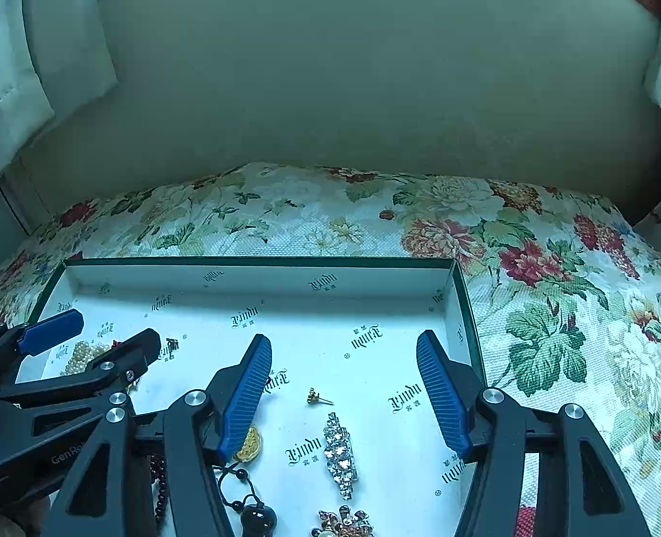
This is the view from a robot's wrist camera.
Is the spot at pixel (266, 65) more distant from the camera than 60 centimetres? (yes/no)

No

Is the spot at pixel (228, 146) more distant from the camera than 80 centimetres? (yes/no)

No

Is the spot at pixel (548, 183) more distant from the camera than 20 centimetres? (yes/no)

Yes

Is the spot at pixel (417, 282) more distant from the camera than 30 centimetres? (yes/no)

No

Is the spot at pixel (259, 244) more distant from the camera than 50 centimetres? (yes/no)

No

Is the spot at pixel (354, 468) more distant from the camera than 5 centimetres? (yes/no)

Yes

